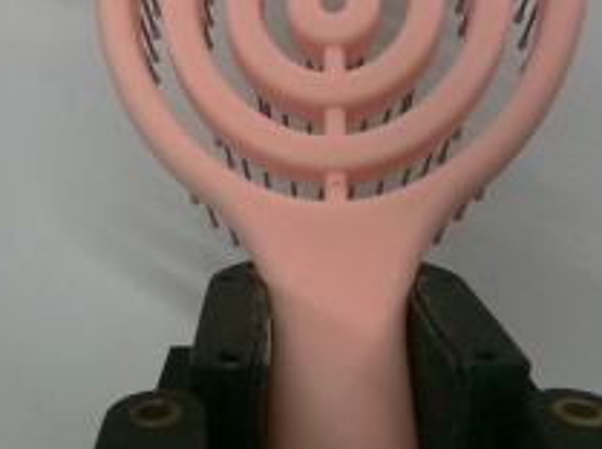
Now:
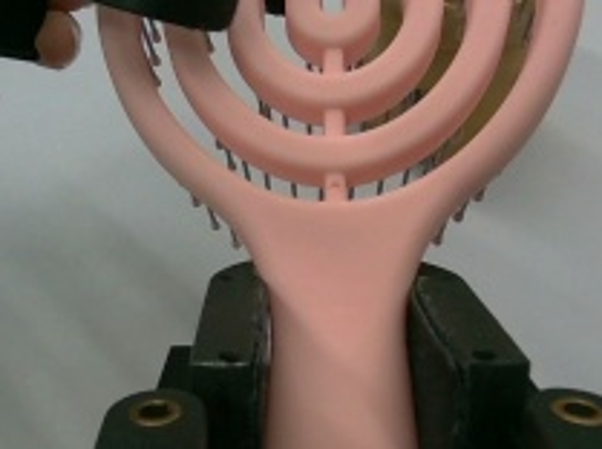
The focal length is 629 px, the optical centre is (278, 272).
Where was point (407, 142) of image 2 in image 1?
moved
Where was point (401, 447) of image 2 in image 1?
moved
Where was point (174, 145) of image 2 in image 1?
moved
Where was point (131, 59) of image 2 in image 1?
moved
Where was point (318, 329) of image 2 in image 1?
moved
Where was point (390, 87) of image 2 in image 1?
moved
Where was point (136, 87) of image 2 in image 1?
moved
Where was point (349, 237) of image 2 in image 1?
moved
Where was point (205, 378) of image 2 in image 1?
on the gripper
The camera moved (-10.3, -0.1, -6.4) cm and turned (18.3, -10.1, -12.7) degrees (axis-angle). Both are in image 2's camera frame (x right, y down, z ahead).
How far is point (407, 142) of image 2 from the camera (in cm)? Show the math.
In image 1: it moved, so can't triangulate
Depth by eye ≈ 9.5 cm
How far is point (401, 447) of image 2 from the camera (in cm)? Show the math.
In image 1: it moved, so can't triangulate
Depth by eye ≈ 8.7 cm
